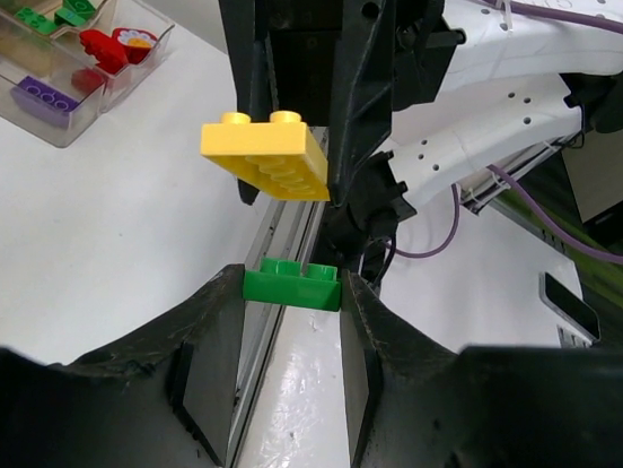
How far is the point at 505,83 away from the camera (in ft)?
2.332

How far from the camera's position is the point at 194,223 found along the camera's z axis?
53.1 centimetres

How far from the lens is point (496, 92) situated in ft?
2.384

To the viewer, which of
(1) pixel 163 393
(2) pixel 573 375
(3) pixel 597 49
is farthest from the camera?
(3) pixel 597 49

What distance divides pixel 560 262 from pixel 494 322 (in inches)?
12.91

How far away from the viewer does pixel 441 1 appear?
0.303m

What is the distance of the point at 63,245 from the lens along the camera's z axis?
0.438 meters

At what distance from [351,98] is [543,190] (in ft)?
11.519

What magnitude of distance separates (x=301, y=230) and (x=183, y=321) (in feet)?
1.776

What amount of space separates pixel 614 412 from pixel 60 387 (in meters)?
0.048

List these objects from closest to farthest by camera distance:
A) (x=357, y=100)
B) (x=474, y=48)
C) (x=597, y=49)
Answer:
(x=357, y=100) → (x=474, y=48) → (x=597, y=49)

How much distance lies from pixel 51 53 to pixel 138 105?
4.49 inches

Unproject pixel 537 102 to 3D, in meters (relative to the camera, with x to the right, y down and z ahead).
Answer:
(0.231, -0.134, 0.450)

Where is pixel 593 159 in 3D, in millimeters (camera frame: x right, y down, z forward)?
(2228, -585, 3481)

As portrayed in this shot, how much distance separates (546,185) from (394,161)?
329.6cm

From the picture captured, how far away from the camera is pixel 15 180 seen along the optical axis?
1.465 ft

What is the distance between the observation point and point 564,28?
348 millimetres

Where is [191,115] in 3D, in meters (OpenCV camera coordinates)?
(-0.169, -0.166, 0.621)

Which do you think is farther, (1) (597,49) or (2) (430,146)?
(2) (430,146)

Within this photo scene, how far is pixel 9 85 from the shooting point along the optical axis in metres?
0.497

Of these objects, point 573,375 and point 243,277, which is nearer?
point 573,375

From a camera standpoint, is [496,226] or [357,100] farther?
[496,226]

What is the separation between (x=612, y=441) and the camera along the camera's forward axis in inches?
1.18
